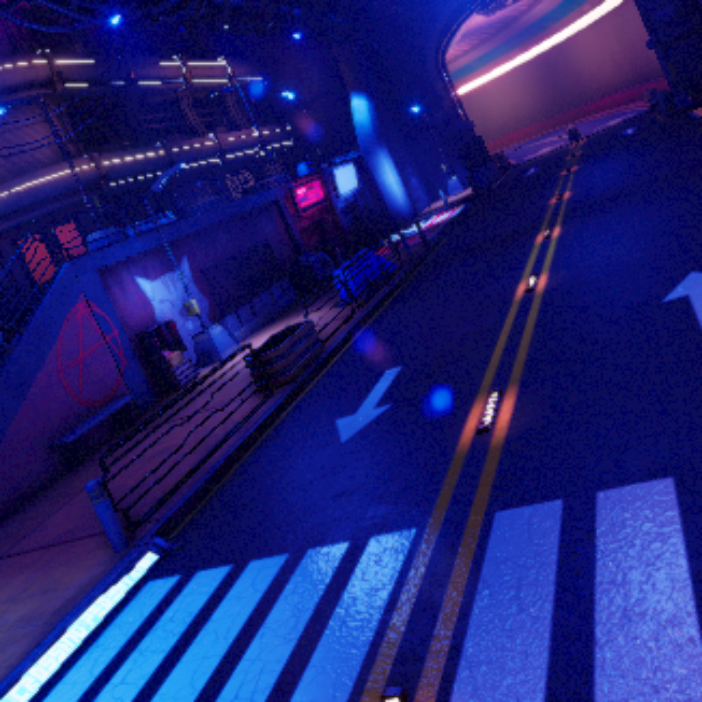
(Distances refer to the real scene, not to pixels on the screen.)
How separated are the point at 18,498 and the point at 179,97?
26245 mm

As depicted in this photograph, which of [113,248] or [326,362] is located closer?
[326,362]

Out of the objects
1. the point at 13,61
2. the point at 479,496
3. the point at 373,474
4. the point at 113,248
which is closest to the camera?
the point at 479,496

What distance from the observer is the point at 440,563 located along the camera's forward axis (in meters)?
7.14

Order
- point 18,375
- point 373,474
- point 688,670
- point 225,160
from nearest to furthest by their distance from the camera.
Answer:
point 688,670 → point 373,474 → point 18,375 → point 225,160

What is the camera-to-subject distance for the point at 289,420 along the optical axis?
13.6m

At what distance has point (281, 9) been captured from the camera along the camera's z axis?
24.7 metres

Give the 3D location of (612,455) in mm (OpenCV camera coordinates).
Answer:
(2695, 1002, 7532)

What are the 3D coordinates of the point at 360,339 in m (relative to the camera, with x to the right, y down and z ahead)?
(0.22, -0.42, 17.47)

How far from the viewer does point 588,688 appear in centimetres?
509

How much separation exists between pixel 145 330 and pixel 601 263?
12680 millimetres

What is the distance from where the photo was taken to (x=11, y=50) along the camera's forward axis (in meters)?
26.5

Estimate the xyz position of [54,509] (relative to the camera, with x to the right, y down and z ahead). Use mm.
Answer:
(-5831, 2956, 14207)

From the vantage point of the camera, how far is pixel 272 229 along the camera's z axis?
29190 millimetres

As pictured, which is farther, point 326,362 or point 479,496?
point 326,362

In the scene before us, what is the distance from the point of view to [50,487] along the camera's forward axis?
16.0 meters

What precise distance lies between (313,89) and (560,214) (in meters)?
27.0

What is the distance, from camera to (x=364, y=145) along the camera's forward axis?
3889cm

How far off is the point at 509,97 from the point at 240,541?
7248 centimetres

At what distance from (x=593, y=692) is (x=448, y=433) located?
492 centimetres

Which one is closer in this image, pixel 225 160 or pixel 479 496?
pixel 479 496

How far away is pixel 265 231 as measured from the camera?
28.7 metres

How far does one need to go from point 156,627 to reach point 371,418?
4.60 metres
